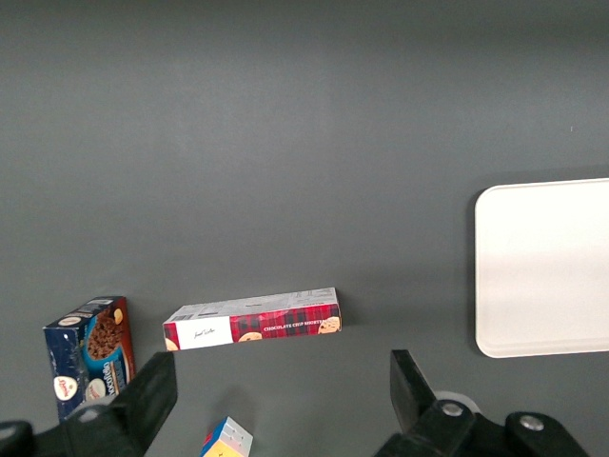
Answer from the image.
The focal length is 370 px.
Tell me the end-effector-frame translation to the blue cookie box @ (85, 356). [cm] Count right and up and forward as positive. [-27.5, -15.8, 29.3]
